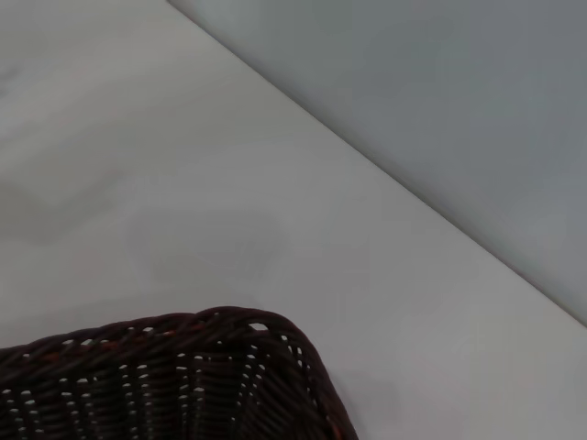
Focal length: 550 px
- Checking: how far is the grey wall at pixel (440, 110) from my camera right now?
Options: 0.21 m | 0.37 m | 0.12 m
- 0.37 m
- How far is the spot at (301, 117) from me, looking through this camera?
Options: 0.12 m | 0.46 m | 0.23 m
- 0.46 m
- Distance of the spot at (306, 15) from the lens?
Options: 0.70 m | 0.40 m | 1.21 m
- 0.40 m
- How far do you reckon the spot at (181, 207) is from the grey wall at pixel (440, 110)?
Options: 0.65 m | 0.35 m | 0.19 m
- 0.19 m
